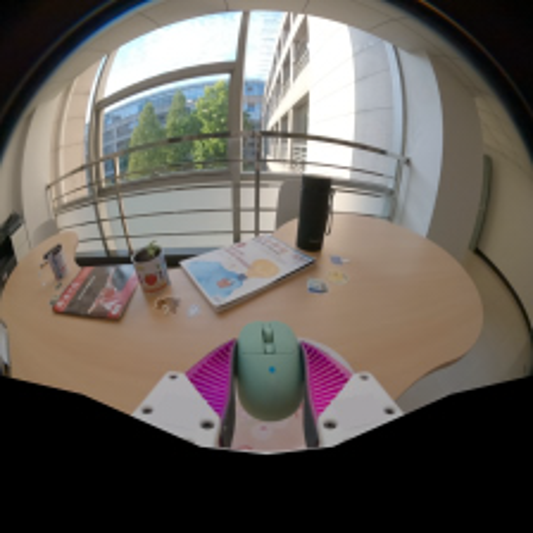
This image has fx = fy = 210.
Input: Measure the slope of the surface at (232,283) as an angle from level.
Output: 1 degree
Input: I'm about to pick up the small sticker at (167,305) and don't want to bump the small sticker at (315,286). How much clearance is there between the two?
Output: 276 millimeters
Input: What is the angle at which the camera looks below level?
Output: 32 degrees
